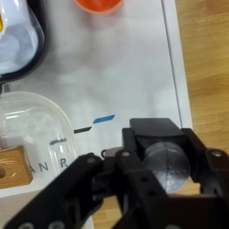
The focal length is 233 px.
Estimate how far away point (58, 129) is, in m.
0.23
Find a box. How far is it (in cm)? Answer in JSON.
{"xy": [35, 123], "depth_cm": 22.3}
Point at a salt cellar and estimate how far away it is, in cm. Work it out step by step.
Pixel: (167, 165)
Endpoints: (151, 145), (184, 182)
Size in pixels = √((184 − 151)² + (182 − 145)²) = 50 px
Real size ≈ 3.0 cm
Distance from the camera = focal length × real size ÷ size in pixels = 233 × 3.0 ÷ 50 = 14.0 cm
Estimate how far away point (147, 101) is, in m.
0.22
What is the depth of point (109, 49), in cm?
21.0
